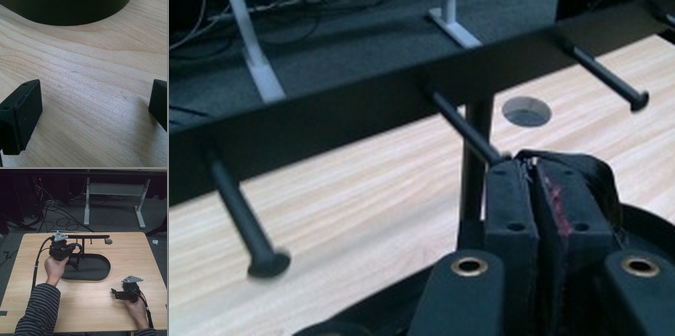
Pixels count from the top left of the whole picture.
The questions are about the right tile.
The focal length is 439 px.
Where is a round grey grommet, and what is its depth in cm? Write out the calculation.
Position in the image: (527, 111)
Edge pixels: (502, 112), (551, 112)
Span in pixels = 551 - 502 = 49 px
Real span ≈ 4.9 cm
Depth = focal length × real span / span in pixels = 439 × 4.9 / 49 = 43.9 cm
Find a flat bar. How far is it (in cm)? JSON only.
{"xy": [361, 117], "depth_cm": 13.6}
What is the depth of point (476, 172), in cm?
20.6
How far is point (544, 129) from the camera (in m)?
0.42
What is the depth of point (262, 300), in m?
0.29
